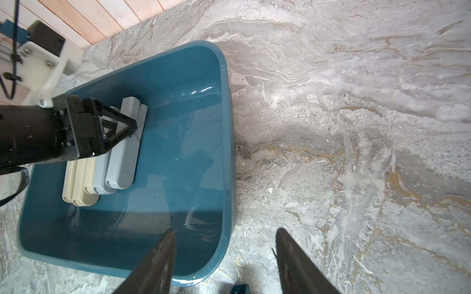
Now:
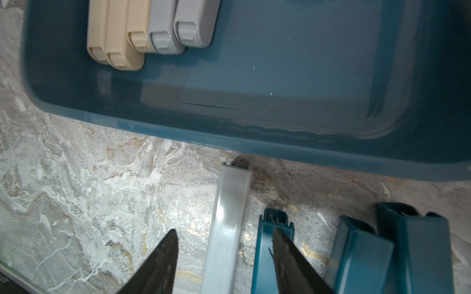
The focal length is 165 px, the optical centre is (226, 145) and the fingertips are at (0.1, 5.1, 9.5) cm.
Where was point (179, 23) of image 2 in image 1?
[108, 181]
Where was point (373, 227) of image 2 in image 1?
out of view
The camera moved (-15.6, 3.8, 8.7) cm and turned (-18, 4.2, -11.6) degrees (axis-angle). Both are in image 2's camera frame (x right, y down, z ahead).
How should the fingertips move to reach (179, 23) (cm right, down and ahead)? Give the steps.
Same point in image 1: (108, 181)
Lens distortion: small
Without the rotation = (108, 181) rotated by (18, -4.2, 11.6) degrees = (88, 102)
Disparity in x = 88 - 179 = -91 px
Pixels from centre = 88 - 226 = -138 px
Depth = (focal length * move right - pixels from centre * move ahead) / disparity = (165 * (-15.6) - (-138) * 8.7) / (-91) = (-2574 - (-1200.6)) / (-91) = -1373.4 / (-91) = 15.1 cm
Right of the camera ~ -4.3 cm
Down from the camera ~ -10.4 cm
From the fingertips = (right, down, depth) - fingertips = (-4.3, -10.4, 15.1) - (0.1, 5.1, 9.5) = (-4.4, -15.5, 5.6) cm
If I closed now, would that point be between the fingertips? no
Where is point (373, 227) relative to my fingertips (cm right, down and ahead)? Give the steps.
Same point in image 1: out of view, so can't triangulate
Estimated depth ~ 14.0 cm
Right of the camera ~ 12.5 cm
Down from the camera ~ 6.6 cm
From the fingertips = (right, down, depth) - fingertips = (12.5, 6.6, 14.0) - (0.1, 5.1, 9.5) = (12.4, 1.5, 4.5) cm
If I closed now, would that point be between the fingertips? no
